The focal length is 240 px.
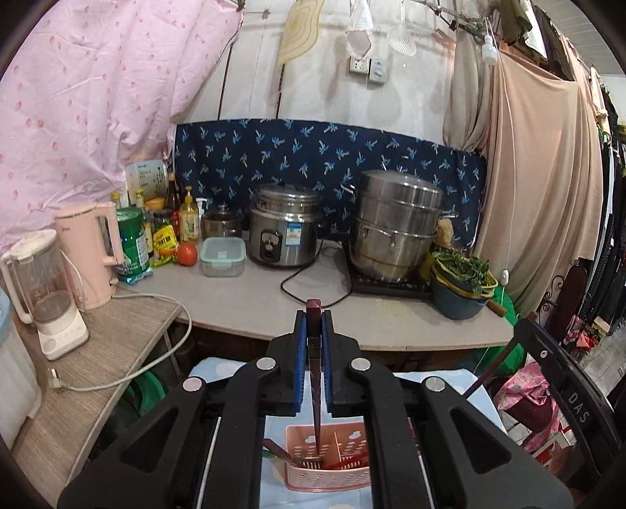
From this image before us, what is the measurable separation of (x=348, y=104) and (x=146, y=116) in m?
0.848

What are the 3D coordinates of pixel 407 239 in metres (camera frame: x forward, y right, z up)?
(0.643, 0.264, 0.041)

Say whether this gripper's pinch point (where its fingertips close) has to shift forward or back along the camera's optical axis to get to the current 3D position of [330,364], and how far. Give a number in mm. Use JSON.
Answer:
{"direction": "back", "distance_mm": 48}

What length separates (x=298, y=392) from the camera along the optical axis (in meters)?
0.070

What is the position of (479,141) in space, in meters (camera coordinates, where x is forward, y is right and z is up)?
(0.832, 0.771, 0.525)

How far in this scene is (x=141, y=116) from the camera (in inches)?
23.88

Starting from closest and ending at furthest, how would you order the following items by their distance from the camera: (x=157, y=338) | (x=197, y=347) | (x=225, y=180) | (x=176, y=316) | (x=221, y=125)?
(x=157, y=338) < (x=176, y=316) < (x=197, y=347) < (x=221, y=125) < (x=225, y=180)

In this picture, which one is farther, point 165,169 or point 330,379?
point 165,169

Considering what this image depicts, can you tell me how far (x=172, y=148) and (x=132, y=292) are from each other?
72.9 centimetres

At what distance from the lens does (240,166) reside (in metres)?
0.947

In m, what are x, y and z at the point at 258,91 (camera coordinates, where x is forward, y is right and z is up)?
(0.895, -0.252, 0.738)

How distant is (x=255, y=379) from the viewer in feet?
0.227

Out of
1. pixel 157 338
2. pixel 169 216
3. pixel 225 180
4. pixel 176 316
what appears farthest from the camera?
pixel 225 180

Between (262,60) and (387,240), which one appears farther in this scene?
(262,60)

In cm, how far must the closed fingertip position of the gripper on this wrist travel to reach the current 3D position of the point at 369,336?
47.0

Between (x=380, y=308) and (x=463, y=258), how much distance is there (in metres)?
0.289

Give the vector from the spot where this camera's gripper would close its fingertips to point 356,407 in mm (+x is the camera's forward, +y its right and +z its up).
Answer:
(-65, 14, -15)

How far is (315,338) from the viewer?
116 millimetres

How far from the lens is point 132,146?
647 mm

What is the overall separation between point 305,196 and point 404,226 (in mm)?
312

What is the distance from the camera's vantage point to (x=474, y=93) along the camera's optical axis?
72.4cm

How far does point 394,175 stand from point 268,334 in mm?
541

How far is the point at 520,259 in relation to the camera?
2.933 feet

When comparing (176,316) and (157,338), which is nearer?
(157,338)

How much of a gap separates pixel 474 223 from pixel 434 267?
15.92 inches

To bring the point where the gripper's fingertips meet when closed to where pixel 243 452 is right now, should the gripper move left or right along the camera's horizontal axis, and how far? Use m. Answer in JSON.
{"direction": "left", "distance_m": 0.016}

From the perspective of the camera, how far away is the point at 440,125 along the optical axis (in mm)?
938
